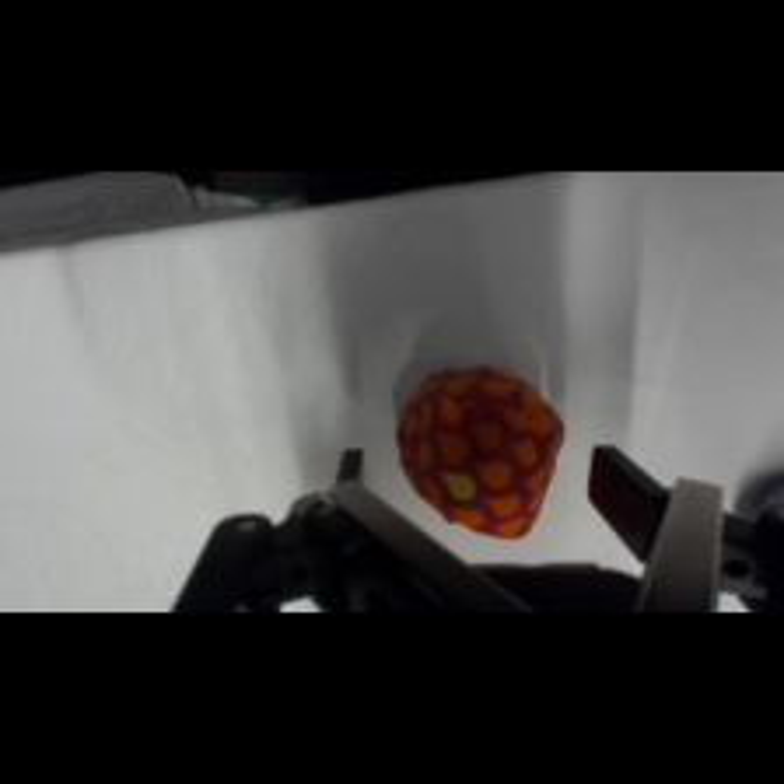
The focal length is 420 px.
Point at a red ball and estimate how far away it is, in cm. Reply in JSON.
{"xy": [481, 449], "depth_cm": 14.6}
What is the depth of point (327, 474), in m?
0.206
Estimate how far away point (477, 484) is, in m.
0.148
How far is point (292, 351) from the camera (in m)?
0.189
